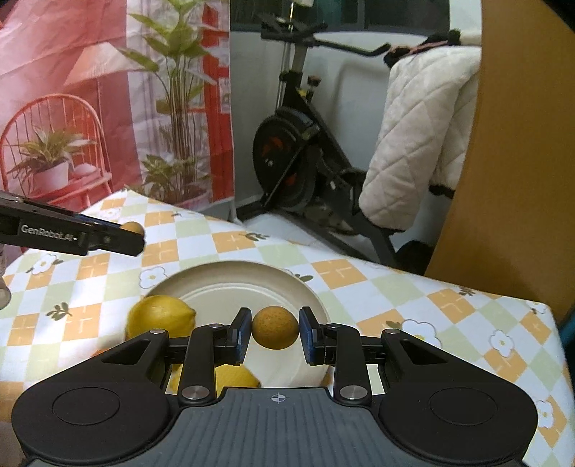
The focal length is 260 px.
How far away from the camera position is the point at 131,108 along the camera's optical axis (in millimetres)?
721

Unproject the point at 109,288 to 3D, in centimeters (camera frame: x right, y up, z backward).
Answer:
(-21.8, -4.9, -30.2)

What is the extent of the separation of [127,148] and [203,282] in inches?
30.20

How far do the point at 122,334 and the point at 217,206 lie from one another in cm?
96.7

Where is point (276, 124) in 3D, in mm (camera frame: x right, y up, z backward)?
(8, 571, -1112)

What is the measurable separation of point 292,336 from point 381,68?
1.194 m

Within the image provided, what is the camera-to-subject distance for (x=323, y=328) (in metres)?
0.109

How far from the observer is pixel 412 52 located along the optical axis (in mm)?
525

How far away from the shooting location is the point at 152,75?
0.696m

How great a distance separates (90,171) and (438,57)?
107.7 cm

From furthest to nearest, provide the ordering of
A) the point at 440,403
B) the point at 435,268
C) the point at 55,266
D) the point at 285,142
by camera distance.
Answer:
1. the point at 285,142
2. the point at 435,268
3. the point at 55,266
4. the point at 440,403

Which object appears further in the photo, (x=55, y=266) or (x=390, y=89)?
(x=390, y=89)

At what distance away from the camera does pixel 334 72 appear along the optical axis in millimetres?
1079

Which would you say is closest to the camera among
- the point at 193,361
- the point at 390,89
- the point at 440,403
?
the point at 440,403

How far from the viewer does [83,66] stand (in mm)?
528

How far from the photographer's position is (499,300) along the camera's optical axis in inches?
11.06

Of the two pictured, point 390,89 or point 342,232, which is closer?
point 390,89

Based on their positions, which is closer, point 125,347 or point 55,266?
point 125,347

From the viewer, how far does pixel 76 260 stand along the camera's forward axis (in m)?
0.345

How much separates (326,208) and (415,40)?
3.041ft

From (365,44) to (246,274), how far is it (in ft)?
3.787

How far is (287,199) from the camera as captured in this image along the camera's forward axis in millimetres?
1280

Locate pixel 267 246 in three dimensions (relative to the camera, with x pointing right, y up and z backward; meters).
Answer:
(-0.011, 0.006, -0.379)
